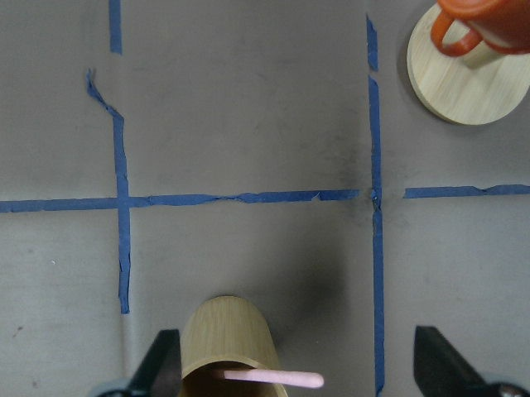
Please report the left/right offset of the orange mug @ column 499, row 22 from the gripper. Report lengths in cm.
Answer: Just about 12.9 cm to the right.
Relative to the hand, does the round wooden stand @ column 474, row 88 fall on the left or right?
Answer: From what I can see, right.
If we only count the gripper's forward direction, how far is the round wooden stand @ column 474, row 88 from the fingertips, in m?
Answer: Roughly 0.215 m.
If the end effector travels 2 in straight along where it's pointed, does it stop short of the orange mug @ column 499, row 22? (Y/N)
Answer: Y.
